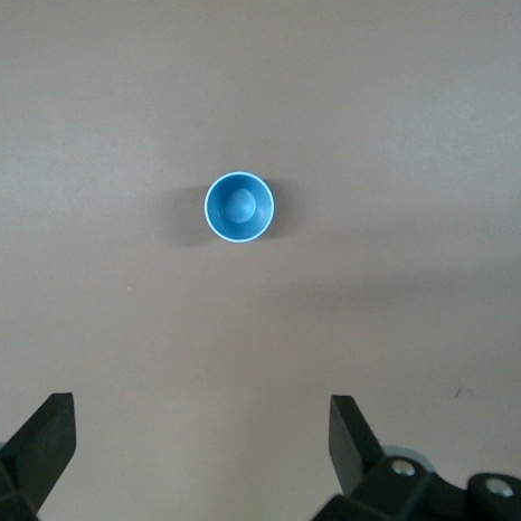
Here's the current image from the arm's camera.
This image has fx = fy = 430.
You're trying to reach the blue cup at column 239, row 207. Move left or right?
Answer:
Hmm, right.
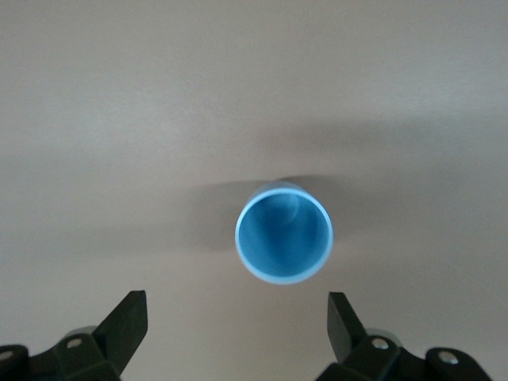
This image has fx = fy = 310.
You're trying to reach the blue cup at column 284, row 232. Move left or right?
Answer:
Hmm, right.
